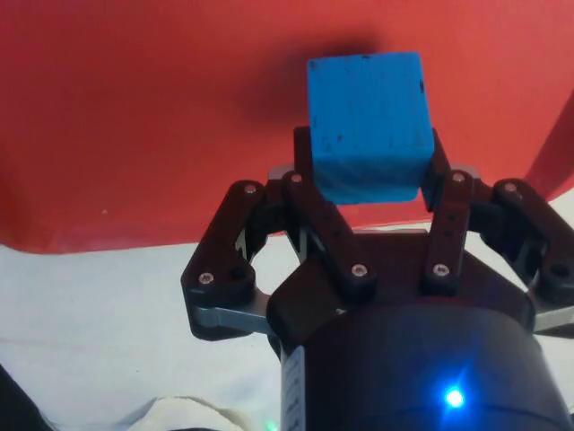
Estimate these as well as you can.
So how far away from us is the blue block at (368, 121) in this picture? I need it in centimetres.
21.2 cm
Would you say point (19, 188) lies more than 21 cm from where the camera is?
yep
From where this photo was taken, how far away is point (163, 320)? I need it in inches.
19.4 in
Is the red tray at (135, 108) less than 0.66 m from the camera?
yep
